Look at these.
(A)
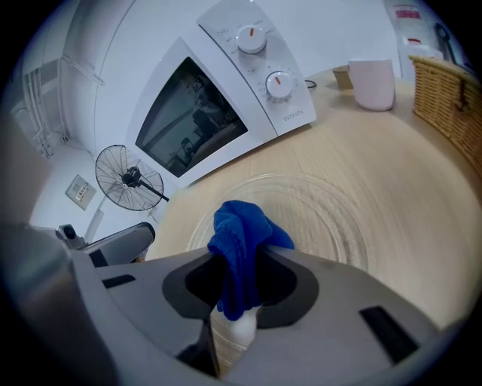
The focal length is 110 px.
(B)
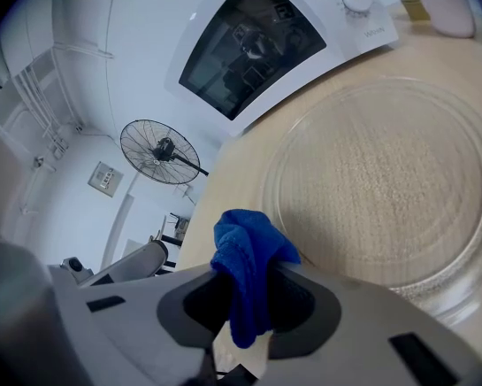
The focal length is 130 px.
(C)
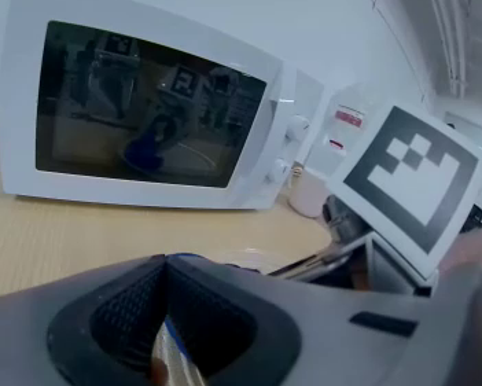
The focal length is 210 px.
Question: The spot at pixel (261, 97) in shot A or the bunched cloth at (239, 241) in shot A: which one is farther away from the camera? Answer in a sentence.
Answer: The spot at pixel (261, 97) in shot A sits farther back.

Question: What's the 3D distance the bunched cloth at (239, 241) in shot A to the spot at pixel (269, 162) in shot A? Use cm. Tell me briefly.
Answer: Just about 15.2 centimetres.

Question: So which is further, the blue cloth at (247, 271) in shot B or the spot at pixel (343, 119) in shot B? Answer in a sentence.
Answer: That's the spot at pixel (343, 119) in shot B.

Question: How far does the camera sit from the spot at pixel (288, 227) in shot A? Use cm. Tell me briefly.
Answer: Maybe 11.7 centimetres.

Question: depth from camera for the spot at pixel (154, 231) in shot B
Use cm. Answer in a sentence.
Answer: It's roughly 230.1 centimetres from the lens.

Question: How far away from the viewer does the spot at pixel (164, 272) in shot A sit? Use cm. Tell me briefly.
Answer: Looks like 4.7 centimetres.

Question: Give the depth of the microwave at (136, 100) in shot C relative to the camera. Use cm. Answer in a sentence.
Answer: I'd say 18.6 centimetres.

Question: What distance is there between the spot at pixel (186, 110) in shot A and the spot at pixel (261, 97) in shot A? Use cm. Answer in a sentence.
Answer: I'd say 13.8 centimetres.

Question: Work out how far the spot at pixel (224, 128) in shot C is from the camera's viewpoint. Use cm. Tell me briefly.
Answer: About 27.0 centimetres.

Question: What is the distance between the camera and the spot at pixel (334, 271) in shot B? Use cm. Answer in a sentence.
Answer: I'd say 7.3 centimetres.

